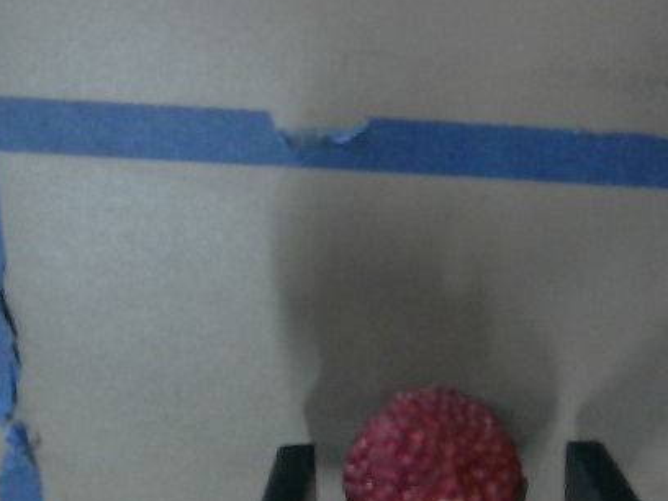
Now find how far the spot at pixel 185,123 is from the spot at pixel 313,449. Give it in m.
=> 0.070m.
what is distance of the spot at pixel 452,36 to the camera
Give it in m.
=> 0.120m.
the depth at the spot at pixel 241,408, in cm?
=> 15.5cm.
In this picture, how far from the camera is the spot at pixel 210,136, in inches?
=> 5.1in.
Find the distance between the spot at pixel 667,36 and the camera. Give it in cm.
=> 11.7cm.
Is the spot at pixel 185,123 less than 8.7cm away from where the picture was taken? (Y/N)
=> N.
